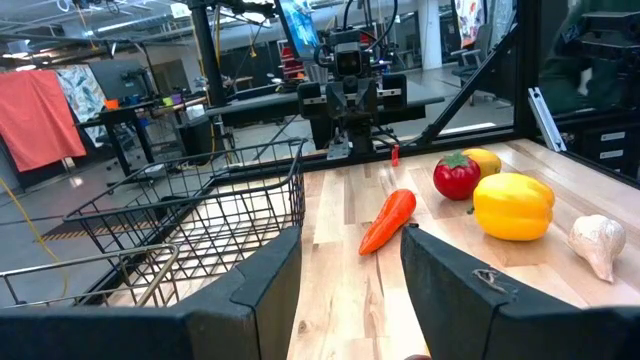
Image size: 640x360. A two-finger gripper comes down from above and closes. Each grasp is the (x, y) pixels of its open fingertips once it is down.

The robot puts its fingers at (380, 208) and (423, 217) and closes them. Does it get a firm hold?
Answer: Yes

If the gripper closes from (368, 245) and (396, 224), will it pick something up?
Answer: No

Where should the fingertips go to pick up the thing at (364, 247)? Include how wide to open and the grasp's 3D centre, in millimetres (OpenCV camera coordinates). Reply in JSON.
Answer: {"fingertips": [[374, 211], [419, 224]], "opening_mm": 81, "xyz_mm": [106, 50, 471]}

